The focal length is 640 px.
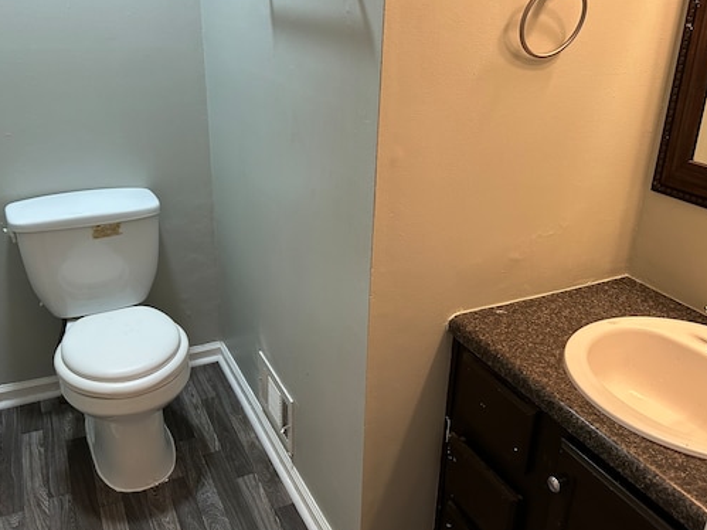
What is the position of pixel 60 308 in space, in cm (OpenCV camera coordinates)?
(-98, 14, 214)

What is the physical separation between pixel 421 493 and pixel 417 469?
0.09 m

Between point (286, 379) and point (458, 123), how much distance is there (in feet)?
3.26

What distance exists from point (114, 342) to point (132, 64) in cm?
92

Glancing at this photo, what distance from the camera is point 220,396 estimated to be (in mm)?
2453

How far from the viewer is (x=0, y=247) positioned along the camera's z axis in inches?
84.8

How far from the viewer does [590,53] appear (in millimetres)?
1303

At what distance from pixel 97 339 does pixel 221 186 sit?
0.68 metres

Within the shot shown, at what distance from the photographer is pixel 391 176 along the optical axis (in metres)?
1.21

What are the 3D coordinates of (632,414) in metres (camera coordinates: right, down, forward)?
(0.48, 0.26, 1.10)

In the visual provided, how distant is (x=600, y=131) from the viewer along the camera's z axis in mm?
1399

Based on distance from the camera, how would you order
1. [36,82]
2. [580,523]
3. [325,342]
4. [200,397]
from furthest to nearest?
[200,397]
[36,82]
[325,342]
[580,523]

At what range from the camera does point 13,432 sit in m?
2.24

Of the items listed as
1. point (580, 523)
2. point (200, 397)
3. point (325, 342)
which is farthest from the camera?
point (200, 397)

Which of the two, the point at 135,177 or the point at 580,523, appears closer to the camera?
the point at 580,523

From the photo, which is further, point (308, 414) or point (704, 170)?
point (308, 414)

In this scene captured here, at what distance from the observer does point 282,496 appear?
1992 mm

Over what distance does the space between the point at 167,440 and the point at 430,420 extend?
1068mm

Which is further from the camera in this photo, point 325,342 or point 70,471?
point 70,471

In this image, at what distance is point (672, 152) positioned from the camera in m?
1.42

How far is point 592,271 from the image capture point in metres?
1.57

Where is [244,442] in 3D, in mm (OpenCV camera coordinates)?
(-378, 614, 2216)

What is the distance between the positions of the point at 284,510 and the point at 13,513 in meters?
0.80
